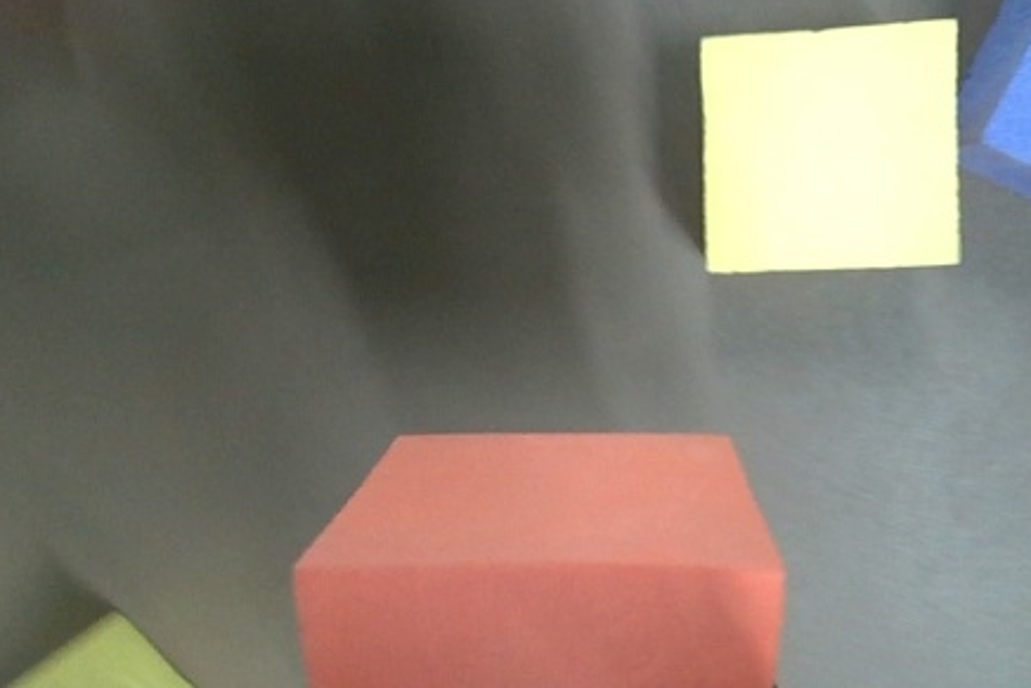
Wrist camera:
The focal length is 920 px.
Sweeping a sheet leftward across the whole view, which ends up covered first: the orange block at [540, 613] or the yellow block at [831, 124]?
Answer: the yellow block
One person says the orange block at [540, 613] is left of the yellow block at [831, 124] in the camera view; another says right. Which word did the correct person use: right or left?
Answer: left
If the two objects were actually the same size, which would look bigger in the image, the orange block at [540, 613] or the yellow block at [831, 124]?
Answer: the orange block
